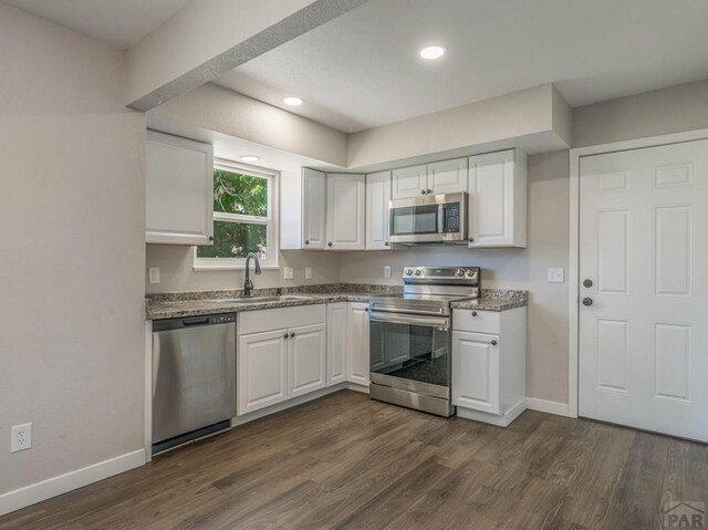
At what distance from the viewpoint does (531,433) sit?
2934mm

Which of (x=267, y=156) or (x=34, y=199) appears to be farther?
(x=267, y=156)

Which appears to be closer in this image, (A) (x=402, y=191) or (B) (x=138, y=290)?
(B) (x=138, y=290)

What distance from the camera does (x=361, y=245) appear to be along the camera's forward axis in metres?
4.09

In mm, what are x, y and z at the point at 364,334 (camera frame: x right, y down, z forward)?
(94, 623, 3727)

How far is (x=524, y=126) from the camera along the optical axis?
9.49 feet

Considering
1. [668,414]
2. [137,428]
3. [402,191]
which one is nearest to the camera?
[137,428]

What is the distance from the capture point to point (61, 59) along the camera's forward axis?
2.13m

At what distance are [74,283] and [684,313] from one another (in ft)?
12.4

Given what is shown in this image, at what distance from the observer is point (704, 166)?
2.77m

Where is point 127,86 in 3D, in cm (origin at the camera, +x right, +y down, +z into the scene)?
(-128, -101, 235)

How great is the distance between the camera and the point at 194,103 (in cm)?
269

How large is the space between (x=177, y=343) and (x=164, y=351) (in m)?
0.09

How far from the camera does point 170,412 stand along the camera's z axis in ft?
8.43

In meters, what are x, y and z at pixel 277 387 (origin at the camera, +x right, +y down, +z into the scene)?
(-0.59, 0.94, 3.19)

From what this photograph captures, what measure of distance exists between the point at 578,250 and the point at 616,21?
1638 millimetres

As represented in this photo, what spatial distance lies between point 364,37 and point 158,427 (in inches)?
100

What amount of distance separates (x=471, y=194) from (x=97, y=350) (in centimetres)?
281

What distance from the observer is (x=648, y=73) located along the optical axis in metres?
2.68

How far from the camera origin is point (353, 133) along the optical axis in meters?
3.86

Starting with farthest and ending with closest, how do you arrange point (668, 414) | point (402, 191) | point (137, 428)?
point (402, 191)
point (668, 414)
point (137, 428)

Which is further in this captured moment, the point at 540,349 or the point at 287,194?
the point at 287,194

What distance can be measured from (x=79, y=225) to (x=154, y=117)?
811 mm
